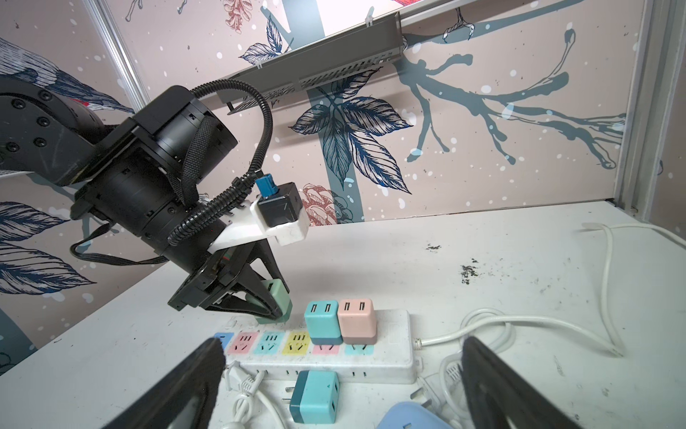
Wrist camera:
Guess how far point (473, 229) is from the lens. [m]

0.507

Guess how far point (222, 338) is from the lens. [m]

0.353

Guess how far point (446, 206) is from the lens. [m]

0.632

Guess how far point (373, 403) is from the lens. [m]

0.258

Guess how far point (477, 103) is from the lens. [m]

0.532

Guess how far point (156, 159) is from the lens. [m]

0.213

